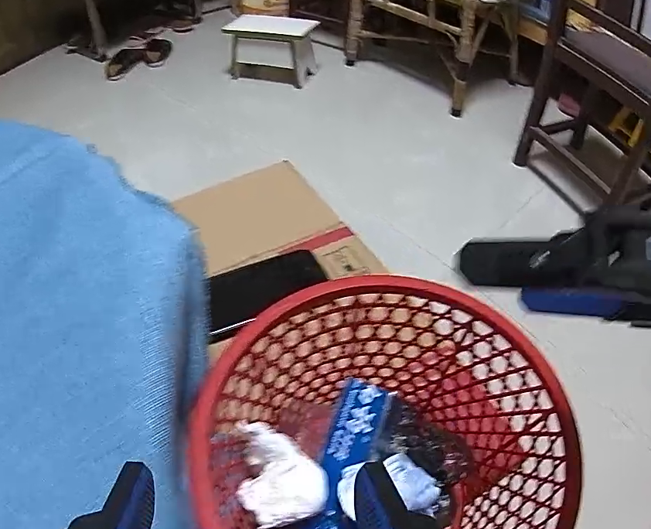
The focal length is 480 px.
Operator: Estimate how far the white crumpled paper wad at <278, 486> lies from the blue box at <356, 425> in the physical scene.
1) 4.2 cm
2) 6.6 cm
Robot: 2
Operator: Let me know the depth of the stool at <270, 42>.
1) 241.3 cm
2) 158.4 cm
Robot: 2
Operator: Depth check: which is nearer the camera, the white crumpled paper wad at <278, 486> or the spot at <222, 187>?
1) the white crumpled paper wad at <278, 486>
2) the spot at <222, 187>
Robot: 1
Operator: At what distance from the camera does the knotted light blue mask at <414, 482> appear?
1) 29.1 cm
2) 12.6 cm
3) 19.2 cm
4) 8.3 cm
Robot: 1
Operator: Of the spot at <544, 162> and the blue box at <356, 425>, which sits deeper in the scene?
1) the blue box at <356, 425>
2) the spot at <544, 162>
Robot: 2
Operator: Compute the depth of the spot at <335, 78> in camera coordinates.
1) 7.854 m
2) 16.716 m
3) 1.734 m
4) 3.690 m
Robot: 3
